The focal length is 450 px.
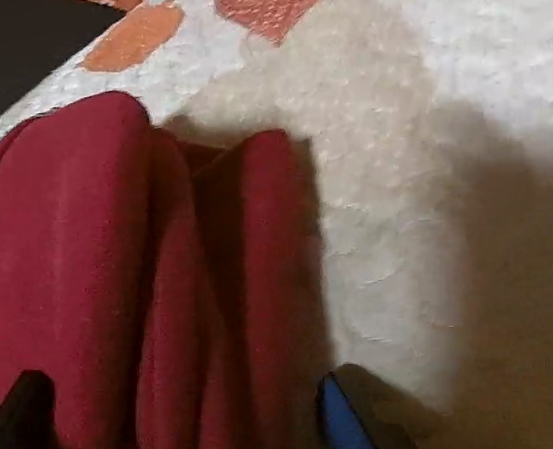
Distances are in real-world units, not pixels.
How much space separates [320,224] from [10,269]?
0.093m

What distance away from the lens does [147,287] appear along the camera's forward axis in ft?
0.311

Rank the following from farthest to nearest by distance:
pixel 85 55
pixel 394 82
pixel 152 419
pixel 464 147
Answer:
1. pixel 85 55
2. pixel 394 82
3. pixel 464 147
4. pixel 152 419

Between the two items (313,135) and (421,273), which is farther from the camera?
(313,135)

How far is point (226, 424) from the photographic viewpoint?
8.9 centimetres

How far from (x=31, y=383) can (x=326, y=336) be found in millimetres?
79

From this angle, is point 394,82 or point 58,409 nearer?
point 58,409

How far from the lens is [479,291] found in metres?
0.113

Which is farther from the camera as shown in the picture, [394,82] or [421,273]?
[394,82]

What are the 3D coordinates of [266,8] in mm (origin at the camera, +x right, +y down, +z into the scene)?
(0, -109, 211)

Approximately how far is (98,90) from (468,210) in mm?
224

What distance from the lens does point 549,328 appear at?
100 millimetres

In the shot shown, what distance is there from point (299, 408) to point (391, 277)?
44 millimetres

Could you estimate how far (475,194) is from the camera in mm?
125

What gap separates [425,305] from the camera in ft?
0.384

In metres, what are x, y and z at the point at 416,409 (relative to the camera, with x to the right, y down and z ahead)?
(0.038, 0.045, 0.104)

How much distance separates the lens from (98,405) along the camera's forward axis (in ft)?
0.271

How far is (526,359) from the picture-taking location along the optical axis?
0.099 metres

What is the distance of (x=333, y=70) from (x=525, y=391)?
0.426 feet

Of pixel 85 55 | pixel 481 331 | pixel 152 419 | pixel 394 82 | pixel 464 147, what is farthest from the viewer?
pixel 85 55

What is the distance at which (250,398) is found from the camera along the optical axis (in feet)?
0.324

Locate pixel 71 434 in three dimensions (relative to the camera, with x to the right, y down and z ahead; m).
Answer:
(-0.042, 0.044, 0.080)

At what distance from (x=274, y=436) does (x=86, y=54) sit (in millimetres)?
319
